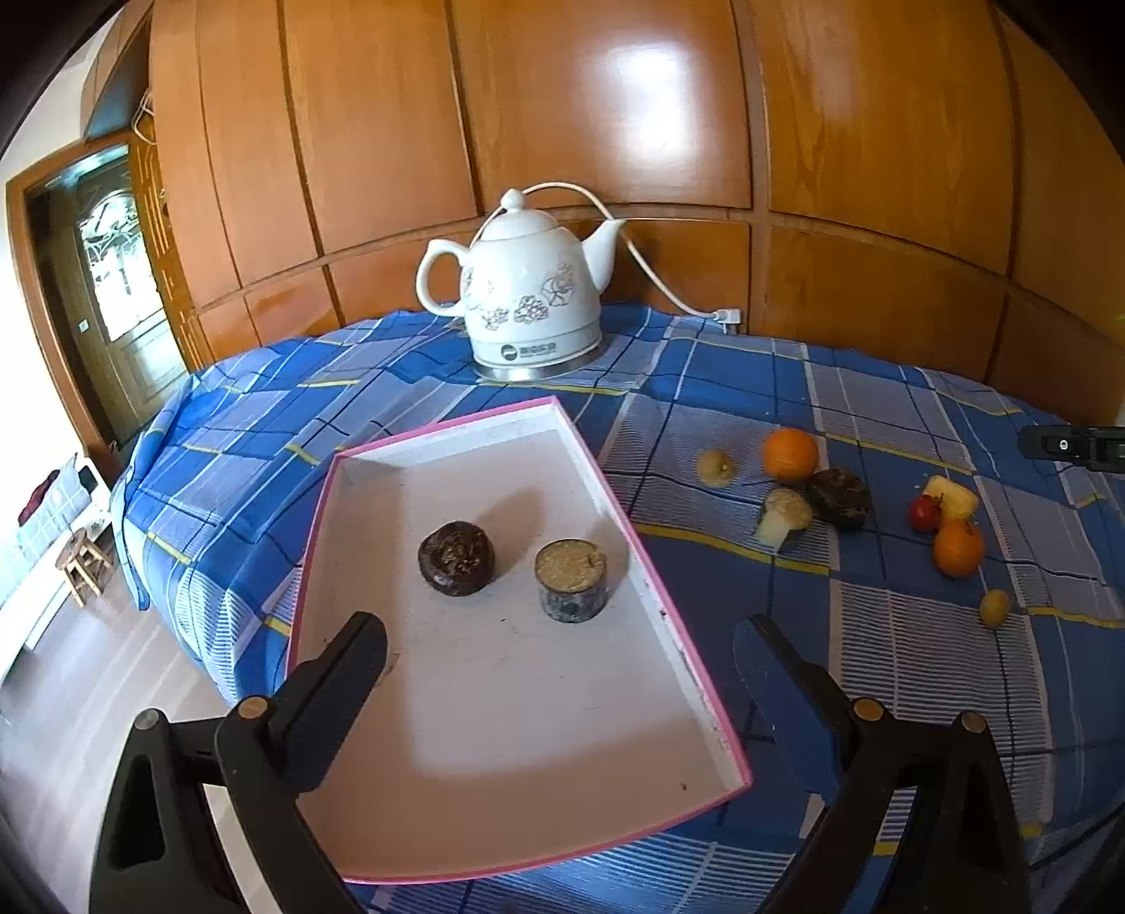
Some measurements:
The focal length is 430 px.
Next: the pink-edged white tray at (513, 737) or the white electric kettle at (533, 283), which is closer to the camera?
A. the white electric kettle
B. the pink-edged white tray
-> B. the pink-edged white tray
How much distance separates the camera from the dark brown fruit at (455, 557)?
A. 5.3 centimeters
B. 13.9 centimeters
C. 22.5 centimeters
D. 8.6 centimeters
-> C. 22.5 centimeters
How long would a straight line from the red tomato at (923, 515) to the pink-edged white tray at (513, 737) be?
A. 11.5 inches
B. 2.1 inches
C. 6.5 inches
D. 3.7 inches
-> A. 11.5 inches
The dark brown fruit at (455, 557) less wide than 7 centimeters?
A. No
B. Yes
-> B. Yes
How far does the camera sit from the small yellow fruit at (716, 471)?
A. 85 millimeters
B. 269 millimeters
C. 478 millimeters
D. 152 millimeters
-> B. 269 millimeters
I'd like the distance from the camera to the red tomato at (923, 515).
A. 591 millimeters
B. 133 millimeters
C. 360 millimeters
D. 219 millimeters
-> D. 219 millimeters
